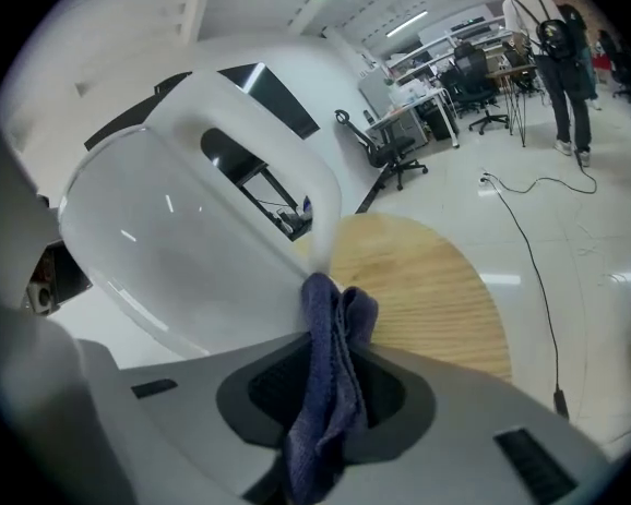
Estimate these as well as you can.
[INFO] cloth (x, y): <330, 380>
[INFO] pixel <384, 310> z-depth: 0.136 m.
